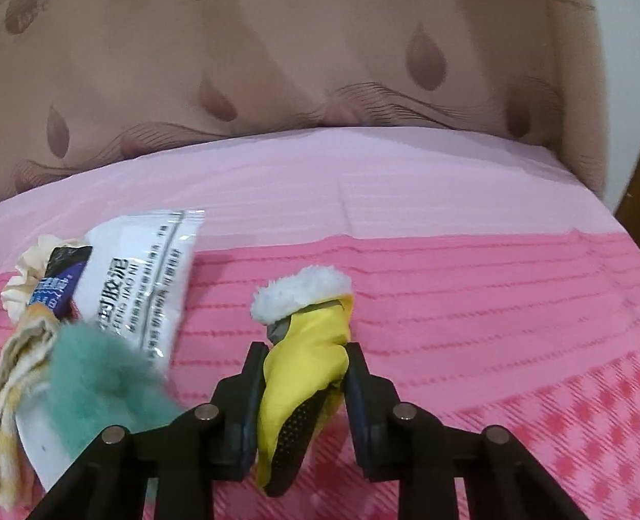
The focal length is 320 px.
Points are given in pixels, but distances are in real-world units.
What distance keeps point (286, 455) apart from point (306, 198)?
0.219 m

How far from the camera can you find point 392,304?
0.602ft

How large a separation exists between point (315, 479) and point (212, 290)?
13.2cm

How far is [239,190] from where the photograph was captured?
0.284 metres

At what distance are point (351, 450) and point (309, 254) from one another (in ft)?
0.431

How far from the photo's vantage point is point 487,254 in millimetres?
211

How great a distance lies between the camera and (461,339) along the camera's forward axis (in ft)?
0.534

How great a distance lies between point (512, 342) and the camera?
6.21 inches

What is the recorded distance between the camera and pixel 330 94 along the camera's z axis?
0.338 meters

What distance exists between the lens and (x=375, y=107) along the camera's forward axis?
35.7 cm

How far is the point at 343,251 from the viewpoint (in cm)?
21.8

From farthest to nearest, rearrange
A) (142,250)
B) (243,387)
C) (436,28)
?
(436,28)
(142,250)
(243,387)

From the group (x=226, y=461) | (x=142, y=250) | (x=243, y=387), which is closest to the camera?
(x=226, y=461)

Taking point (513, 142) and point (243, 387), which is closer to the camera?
point (243, 387)

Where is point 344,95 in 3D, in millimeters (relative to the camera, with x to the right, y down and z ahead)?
(31, -198, 342)

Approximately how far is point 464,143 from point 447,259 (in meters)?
0.225

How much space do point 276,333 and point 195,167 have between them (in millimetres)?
291

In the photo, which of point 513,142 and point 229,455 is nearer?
point 229,455

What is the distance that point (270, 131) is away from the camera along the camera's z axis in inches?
14.55

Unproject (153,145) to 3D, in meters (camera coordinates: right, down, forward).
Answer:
(-0.222, -0.158, 0.364)

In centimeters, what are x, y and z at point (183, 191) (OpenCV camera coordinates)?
(-13.7, -7.1, 29.3)

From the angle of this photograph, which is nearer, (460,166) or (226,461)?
(226,461)

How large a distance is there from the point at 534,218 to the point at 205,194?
0.313 metres
